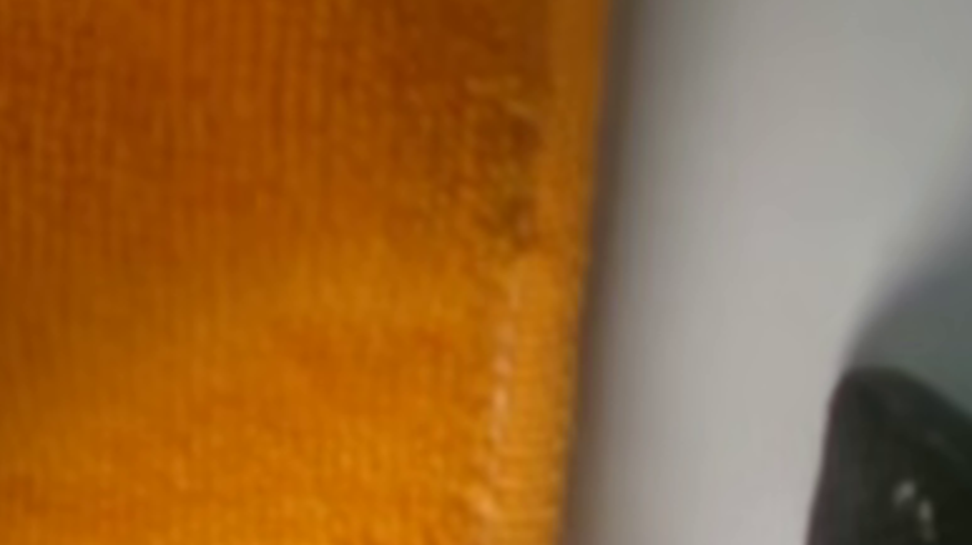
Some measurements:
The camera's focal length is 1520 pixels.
### Need the left-right offset of the towel near x=31, y=11 wrt the fingertips. (Unit: mm) Just the number. Count right as positive.
-19

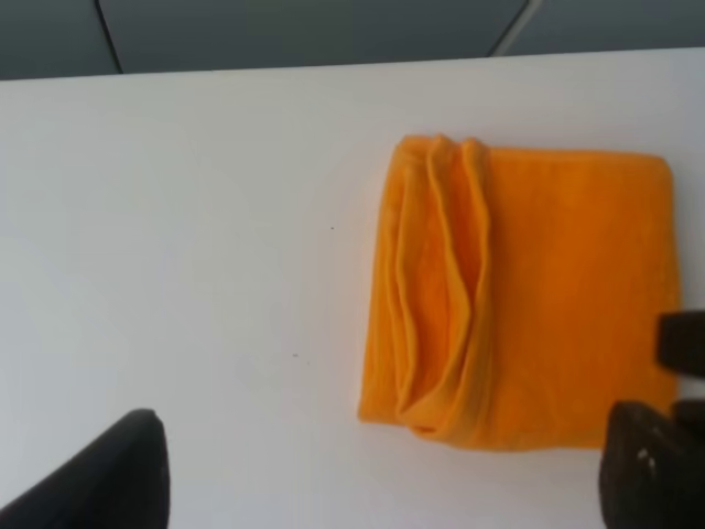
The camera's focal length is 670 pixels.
### Need the left-right offset of the towel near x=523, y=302 wrt the fingertips. (Unit: mm) Just the number. Use signs: + is right.
+90

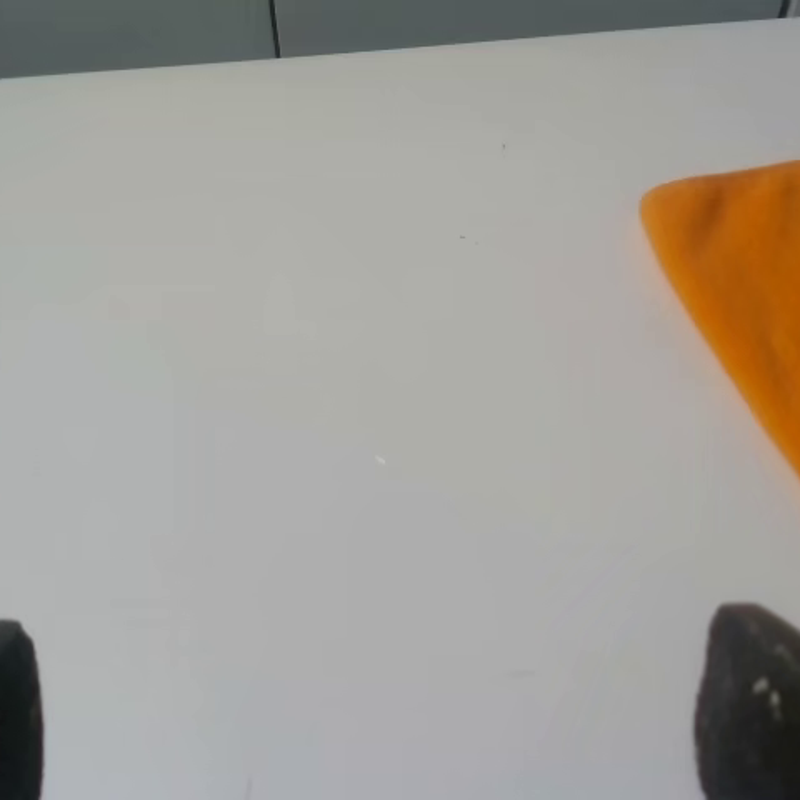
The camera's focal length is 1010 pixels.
### Need the left-right offset of the towel near x=774, y=317 wrt the fingertips. (Unit: mm) Just the number. Positive means right.
+203

